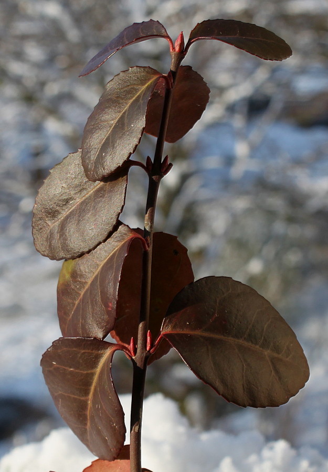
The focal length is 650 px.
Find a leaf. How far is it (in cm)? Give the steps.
Position in the image: (236, 343)
Endpoints: (177, 295), (296, 392)
Apparent size = √((296 - 177)² + (392 - 295)²) = 154 px
True size ≈ 4.4 cm
Depth = focal length · true size / apparent size = 650 · 4.4 / 154 = 18.6 cm
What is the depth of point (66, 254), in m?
0.185
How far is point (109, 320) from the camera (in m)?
0.179
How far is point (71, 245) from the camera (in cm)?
18.4
